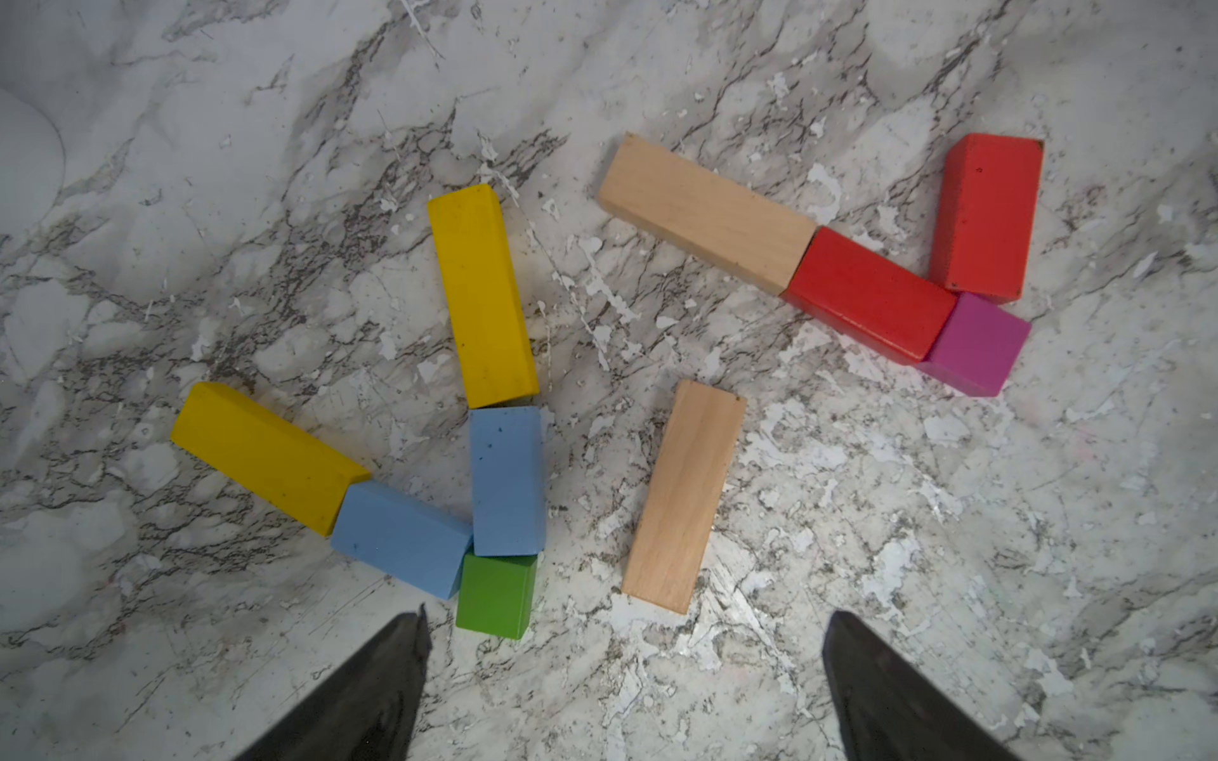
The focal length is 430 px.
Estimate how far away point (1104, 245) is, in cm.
18.2
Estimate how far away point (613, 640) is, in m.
0.196
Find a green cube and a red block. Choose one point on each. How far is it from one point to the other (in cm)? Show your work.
Green cube: at (497, 579), depth ≈ 18.5 cm
Red block: at (991, 172), depth ≈ 17.1 cm
Offset in the image plane ≈ 25.8 cm
Depth offset = 18.5 − 17.1 = 1.4 cm
Straight-line distance = √(offset in the image plane² + depth offset²) = √(25.8² + 1.4²) = 25.8 cm
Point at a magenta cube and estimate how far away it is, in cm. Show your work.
Pixel: (970, 360)
Opposite edges: (942, 329), (1012, 366)
Apparent span = √((1012 − 942)² + (366 − 329)²) = 79 px
True span ≈ 3.0 cm
Depth = focal length × true span ÷ apparent span = 430 × 3.0 ÷ 79 = 16.3 cm
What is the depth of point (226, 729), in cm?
21.1
